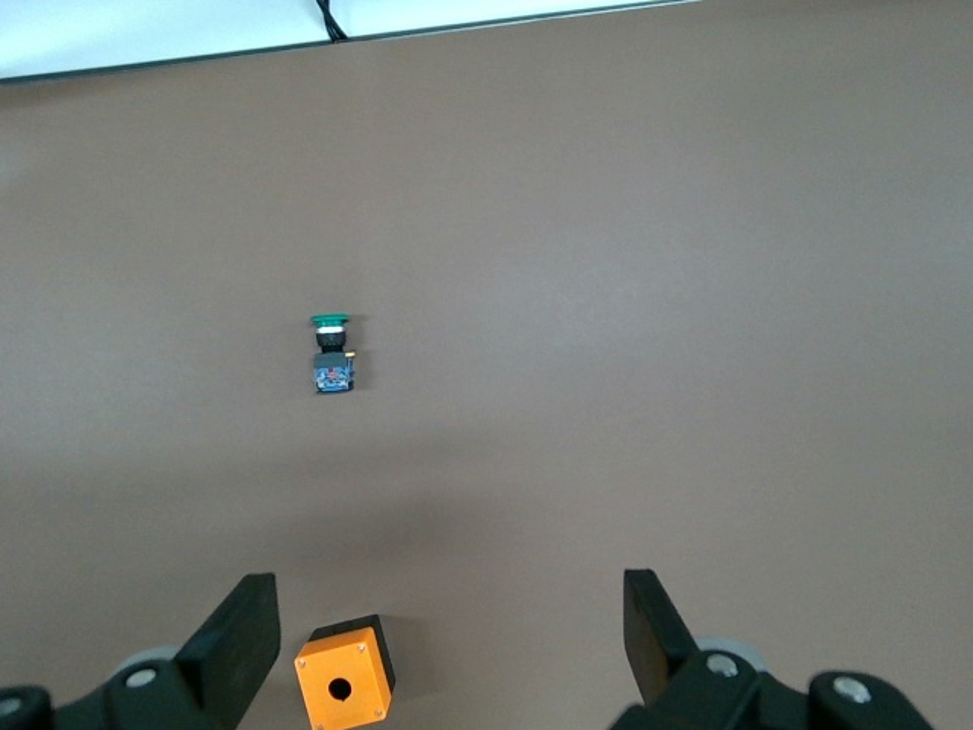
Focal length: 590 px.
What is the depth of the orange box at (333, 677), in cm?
55.8
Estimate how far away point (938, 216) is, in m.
0.604
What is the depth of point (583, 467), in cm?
61.5
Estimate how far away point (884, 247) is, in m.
0.606
